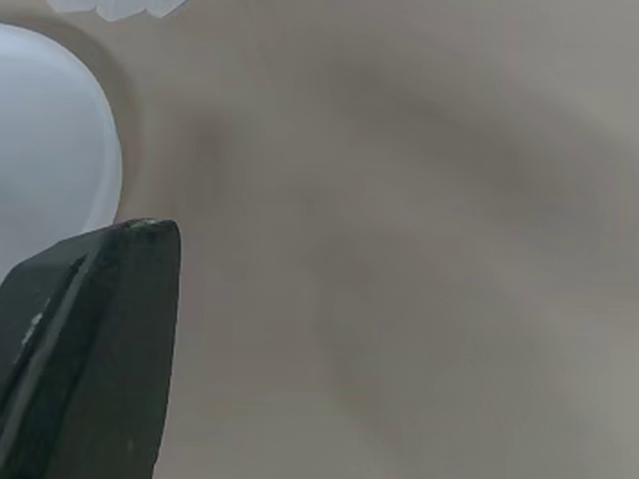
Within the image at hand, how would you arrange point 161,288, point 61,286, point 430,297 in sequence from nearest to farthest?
point 61,286
point 161,288
point 430,297

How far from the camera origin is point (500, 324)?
120mm

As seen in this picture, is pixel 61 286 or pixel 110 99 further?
pixel 110 99

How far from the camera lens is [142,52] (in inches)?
5.99

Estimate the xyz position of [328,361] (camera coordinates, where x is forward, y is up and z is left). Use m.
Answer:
(0.122, -0.021, -0.002)

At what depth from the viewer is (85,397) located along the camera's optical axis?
0.065 metres

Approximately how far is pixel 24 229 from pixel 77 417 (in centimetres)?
8.6

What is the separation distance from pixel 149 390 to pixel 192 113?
0.076 m

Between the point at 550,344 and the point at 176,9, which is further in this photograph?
the point at 176,9

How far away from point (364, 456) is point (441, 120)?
0.065 m

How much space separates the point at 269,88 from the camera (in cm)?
14.6

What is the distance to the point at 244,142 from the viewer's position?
142 millimetres

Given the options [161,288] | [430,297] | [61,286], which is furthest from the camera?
[430,297]

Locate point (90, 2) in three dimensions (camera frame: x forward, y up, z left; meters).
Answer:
(0.158, 0.054, 0.052)

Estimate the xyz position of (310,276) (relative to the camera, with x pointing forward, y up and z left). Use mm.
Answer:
(129, -6, 2)

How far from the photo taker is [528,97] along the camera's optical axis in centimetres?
13.9

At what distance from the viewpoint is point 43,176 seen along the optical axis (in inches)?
5.59

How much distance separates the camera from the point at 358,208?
134mm

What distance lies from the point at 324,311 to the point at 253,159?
0.035 metres

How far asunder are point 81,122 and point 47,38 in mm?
21

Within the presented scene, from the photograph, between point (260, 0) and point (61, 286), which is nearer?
point (61, 286)

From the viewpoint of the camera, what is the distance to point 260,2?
0.153 m

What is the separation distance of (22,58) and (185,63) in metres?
0.034
